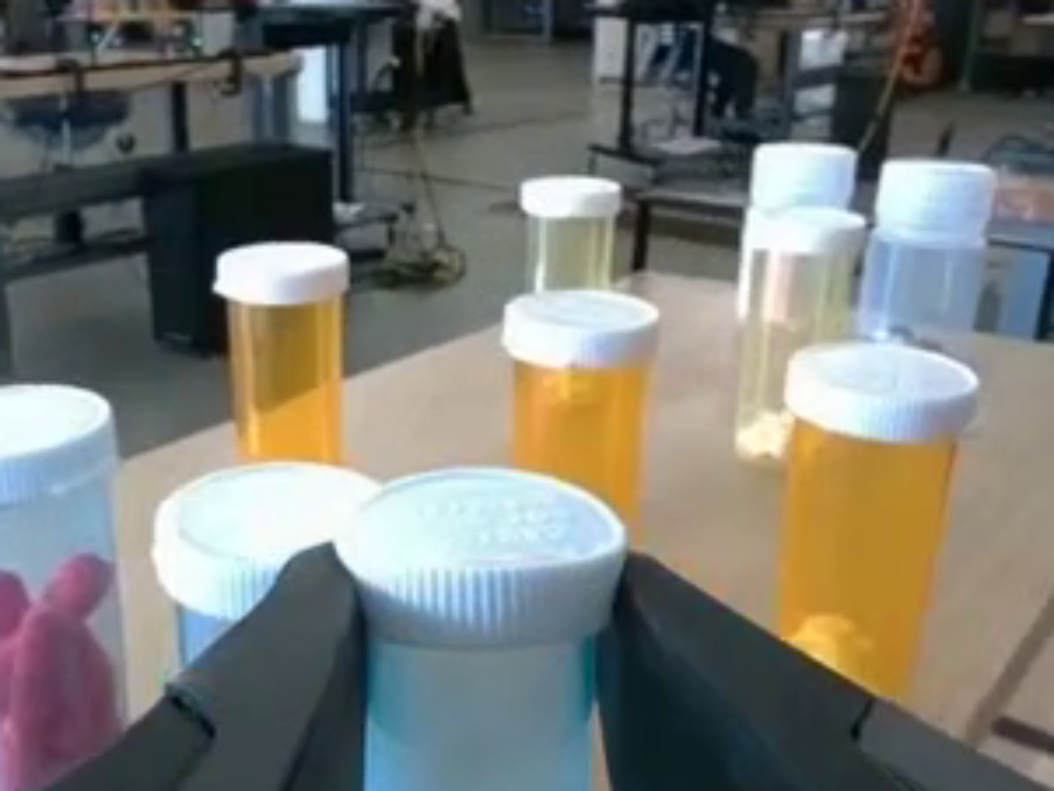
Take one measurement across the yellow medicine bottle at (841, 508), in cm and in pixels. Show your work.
True size ~ 2.4 cm
Opposite edges: (785, 496), (939, 531)
Size in the image = sqrt((939 - 785)**2 + (531 - 496)**2) = 158 px
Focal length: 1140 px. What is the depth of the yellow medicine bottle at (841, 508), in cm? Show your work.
Depth = focal length * true size / size in the image = 1140 * 2.4 / 158 = 17.3 cm
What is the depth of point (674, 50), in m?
5.492
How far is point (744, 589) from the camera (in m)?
0.232
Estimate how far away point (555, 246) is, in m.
0.317
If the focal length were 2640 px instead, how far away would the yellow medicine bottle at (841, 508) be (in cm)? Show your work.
Depth = focal length * true size / size in the image = 2640 * 2.4 / 158 = 40.1 cm
